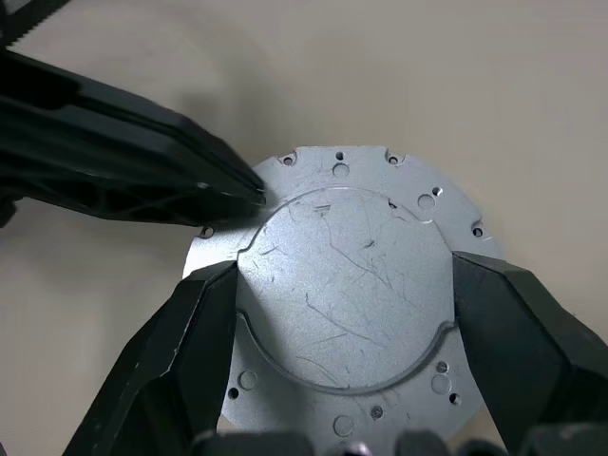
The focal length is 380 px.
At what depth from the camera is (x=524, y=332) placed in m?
0.067

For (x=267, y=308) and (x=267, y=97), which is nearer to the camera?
(x=267, y=308)

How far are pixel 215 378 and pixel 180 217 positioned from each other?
0.144ft

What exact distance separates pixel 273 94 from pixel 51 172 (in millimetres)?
101

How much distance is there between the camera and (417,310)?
0.304ft

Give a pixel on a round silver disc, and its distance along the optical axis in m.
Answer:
(342, 286), 0.095 m

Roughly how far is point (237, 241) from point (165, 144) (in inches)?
1.21

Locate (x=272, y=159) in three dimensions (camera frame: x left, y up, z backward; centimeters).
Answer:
(0.8, 1.9, -10.6)

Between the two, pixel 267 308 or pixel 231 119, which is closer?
pixel 267 308

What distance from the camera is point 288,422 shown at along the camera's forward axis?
9.0cm

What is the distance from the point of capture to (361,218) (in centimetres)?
9.9

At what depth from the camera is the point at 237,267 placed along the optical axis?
9.9cm

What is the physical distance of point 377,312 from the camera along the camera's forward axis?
93mm

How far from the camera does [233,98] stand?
0.161m

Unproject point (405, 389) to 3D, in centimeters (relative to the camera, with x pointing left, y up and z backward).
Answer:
(-2.6, -4.0, -9.1)

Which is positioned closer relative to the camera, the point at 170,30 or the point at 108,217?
the point at 108,217

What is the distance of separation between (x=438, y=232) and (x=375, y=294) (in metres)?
0.023

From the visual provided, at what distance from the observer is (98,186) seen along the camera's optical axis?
0.284ft
